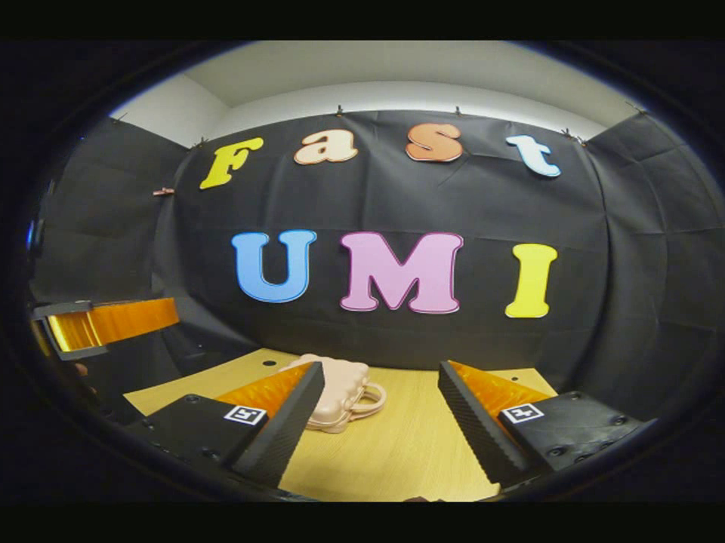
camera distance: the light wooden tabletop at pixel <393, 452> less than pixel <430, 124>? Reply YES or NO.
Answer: YES.
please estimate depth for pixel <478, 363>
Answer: Its depth is about 62.6 cm.
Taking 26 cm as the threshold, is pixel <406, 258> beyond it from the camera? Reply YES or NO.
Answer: YES.
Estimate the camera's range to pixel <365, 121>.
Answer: About 61.8 cm.
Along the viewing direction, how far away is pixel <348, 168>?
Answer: Roughly 64.4 cm from the viewpoint.
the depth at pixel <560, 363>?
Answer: Around 54.4 cm.
